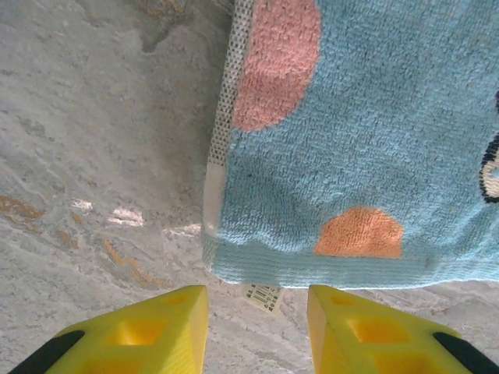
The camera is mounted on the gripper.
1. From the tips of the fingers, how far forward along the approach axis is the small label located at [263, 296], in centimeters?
approx. 3.0 cm
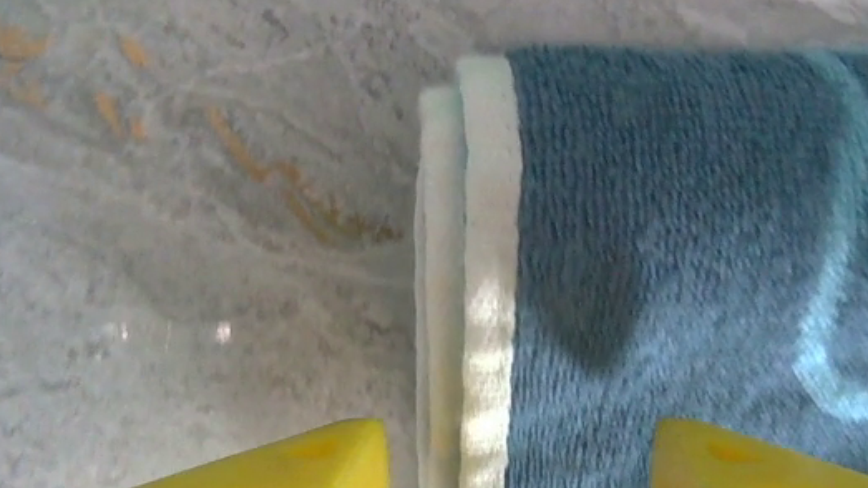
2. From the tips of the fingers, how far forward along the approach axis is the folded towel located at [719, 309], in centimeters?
approx. 1.1 cm
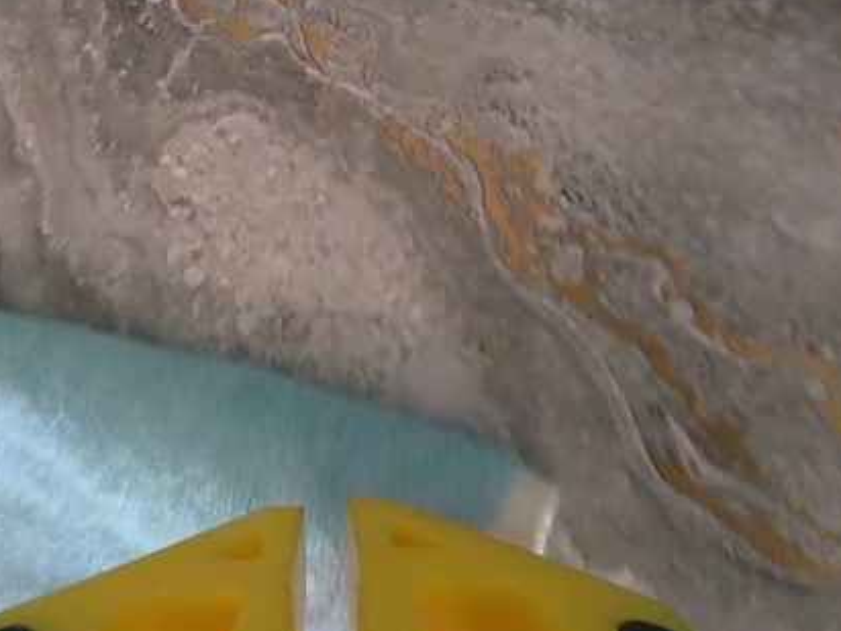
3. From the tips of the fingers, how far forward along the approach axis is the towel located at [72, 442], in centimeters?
approx. 4.5 cm
